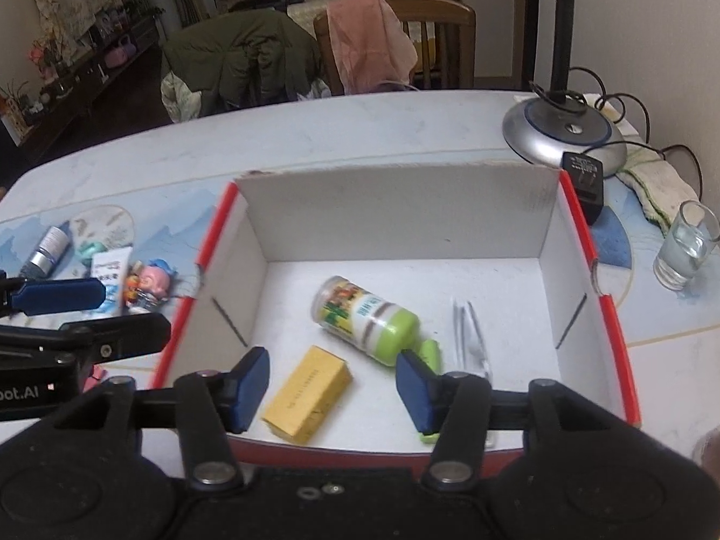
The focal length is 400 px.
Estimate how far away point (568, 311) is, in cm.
26.8
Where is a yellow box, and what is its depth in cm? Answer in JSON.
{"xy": [307, 394], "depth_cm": 27.7}
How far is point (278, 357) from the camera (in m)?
0.336
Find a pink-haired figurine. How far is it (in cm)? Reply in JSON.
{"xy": [149, 286], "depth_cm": 38.1}
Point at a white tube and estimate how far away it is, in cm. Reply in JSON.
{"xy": [109, 272], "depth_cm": 39.6}
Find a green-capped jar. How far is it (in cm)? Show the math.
Location: (367, 326)
Edge pixels: (318, 290), (415, 350)
Size in the image = sqrt((415 - 318)^2 + (350 - 290)^2) = 114 px
Real size: about 8.9 cm
Distance from the camera = focal length * real size / size in the image = 400 * 8.9 / 114 = 31.2 cm
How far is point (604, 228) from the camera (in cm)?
36.1
